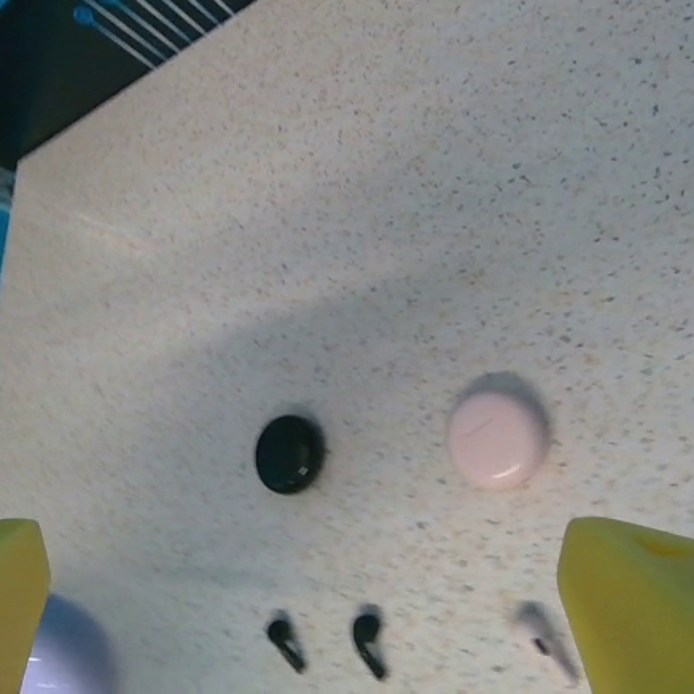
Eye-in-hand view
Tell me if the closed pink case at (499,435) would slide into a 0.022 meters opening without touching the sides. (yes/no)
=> no
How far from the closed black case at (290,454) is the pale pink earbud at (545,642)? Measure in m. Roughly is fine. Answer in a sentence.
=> Between the pale pink earbud at (545,642) and the closed black case at (290,454), the distance is 0.17 meters.
